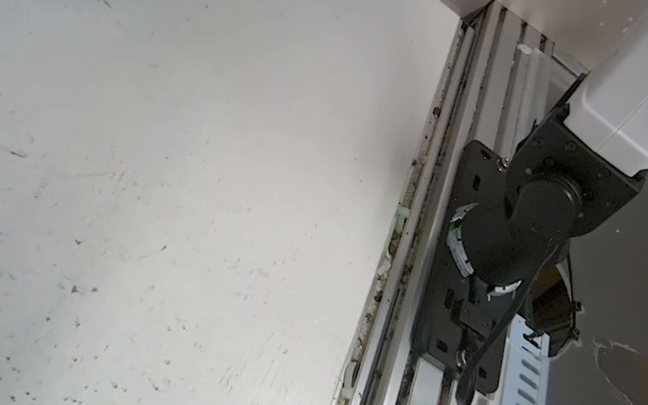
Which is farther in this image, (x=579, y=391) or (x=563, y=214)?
(x=579, y=391)

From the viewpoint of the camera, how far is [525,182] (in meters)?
0.326

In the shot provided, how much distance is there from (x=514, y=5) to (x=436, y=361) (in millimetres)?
416

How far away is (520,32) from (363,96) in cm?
27.0

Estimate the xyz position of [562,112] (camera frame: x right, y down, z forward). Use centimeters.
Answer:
(13.4, -4.8, 30.2)

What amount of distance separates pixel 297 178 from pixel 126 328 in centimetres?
15.1

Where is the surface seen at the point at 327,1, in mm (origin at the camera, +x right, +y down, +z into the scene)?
(3, -167, 477)

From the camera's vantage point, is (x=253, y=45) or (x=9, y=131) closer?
(x=9, y=131)

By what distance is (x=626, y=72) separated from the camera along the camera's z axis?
0.882 feet

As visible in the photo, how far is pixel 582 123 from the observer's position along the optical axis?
0.962 feet

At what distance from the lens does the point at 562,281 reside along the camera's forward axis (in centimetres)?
46.4

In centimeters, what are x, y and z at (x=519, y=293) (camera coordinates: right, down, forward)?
(13.1, 5.7, 36.3)

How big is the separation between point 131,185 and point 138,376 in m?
0.106

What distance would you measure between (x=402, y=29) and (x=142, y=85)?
0.859ft

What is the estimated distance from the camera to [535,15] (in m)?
0.609

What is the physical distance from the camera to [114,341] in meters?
0.289

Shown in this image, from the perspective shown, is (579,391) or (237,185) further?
(579,391)

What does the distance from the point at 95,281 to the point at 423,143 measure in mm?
284

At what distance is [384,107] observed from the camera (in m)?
0.456

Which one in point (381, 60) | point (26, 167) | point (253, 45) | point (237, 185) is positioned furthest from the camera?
point (381, 60)

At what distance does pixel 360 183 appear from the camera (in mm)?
412

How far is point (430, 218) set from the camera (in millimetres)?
426

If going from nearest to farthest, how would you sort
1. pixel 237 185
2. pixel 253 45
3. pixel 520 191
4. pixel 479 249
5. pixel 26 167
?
pixel 26 167 < pixel 520 191 < pixel 237 185 < pixel 479 249 < pixel 253 45
